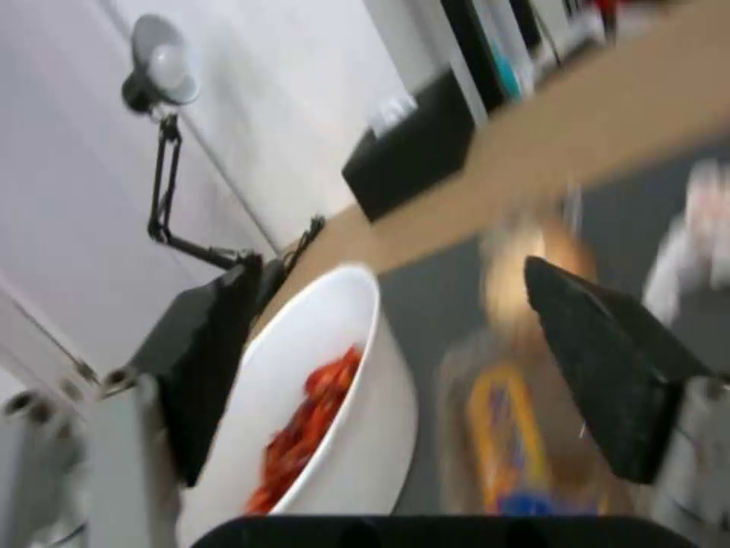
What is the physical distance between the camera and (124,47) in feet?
2.899

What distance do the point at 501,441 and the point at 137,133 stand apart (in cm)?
105.1

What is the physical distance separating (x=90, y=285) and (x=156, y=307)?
17.5cm

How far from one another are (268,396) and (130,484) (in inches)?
14.87

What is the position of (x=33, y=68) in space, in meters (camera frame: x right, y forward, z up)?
(-0.796, 0.879, 0.366)

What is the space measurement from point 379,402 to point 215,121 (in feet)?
2.692

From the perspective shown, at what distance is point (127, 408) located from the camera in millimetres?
71

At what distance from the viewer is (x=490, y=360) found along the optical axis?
318mm

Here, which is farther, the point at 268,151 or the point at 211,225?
the point at 211,225

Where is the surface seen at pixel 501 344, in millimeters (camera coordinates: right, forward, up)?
(115, 314, -46)

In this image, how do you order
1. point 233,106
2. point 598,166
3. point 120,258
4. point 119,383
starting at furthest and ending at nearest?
point 120,258, point 233,106, point 598,166, point 119,383

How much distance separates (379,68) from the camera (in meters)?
0.702

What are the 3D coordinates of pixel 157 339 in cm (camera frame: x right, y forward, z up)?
(-5.0, 8.8, -1.2)

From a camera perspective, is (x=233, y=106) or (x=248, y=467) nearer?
(x=248, y=467)

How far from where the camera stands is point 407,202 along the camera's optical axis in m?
0.669

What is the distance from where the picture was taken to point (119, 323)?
1.105 m

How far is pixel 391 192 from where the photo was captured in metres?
0.688

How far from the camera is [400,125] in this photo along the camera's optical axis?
0.621 m

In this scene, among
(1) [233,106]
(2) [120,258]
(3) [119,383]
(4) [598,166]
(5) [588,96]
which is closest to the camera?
(3) [119,383]

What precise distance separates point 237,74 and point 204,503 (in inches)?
27.70

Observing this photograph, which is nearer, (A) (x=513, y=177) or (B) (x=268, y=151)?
(A) (x=513, y=177)

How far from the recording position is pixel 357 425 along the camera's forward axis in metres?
0.255

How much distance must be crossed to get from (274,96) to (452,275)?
0.567m
